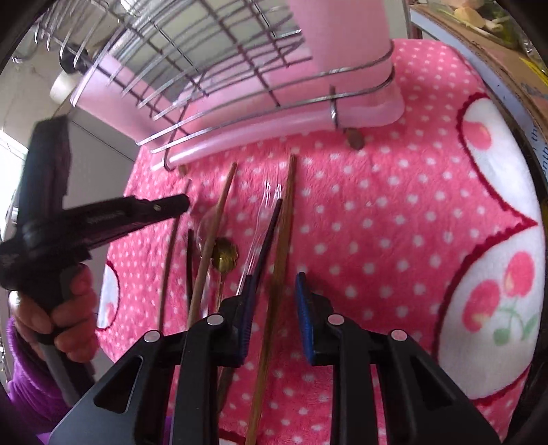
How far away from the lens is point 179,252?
0.189m

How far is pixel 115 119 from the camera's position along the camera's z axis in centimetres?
14.7

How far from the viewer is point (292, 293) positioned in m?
0.132

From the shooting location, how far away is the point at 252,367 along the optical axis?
0.410ft

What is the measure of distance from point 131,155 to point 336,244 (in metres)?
1.077

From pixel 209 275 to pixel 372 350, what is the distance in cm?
13.7

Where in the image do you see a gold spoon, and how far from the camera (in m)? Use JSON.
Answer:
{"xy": [224, 257], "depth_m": 0.158}

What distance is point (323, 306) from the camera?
87 mm

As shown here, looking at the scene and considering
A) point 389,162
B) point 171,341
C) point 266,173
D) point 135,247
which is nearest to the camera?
point 171,341

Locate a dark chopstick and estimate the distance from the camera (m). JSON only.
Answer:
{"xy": [271, 233], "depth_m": 0.150}

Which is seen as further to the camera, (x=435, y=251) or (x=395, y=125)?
(x=395, y=125)

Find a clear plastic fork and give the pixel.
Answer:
(264, 209)

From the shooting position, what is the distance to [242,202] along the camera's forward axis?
0.173 metres

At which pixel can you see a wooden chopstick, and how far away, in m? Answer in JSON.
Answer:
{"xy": [286, 219], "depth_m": 0.147}

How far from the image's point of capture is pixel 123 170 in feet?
2.578

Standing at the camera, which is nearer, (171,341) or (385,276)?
(171,341)

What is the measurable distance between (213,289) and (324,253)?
3.63 inches

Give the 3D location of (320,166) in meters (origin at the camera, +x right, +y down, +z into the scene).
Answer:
(0.035, -0.045, 0.154)

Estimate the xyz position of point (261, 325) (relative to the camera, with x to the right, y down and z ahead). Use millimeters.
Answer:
(-9, 69, 134)

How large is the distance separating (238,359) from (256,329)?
0.076 metres

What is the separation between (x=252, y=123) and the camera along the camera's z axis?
0.149 m
